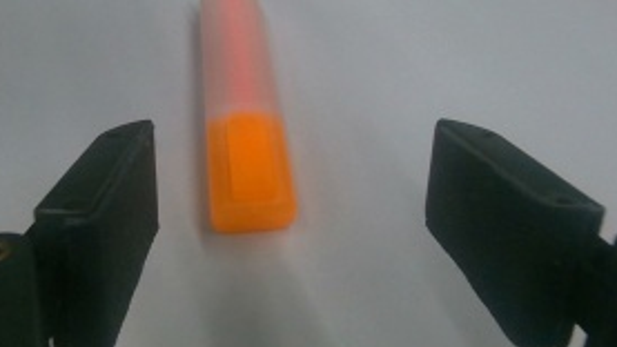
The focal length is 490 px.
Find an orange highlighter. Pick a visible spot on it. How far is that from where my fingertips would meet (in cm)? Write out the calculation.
Where the fingertips would meet: at (282, 150), depth ≈ 11.2 cm
Orange highlighter: at (248, 152), depth ≈ 15.3 cm
Forward = object depth - fingertip depth = 15.3 - 11.2 = 4.1 cm
Right of the fingertips ≈ -0.7 cm
Down from the fingertips ≈ 0.3 cm
Total distance = sqrt(forward^2 + right^2 + down^2) = sqrt(4.1^2 + (-0.7)^2 + 0.3^2) = 4.2 cm
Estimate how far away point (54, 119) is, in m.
0.179
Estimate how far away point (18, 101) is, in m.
0.184
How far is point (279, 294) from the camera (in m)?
0.141
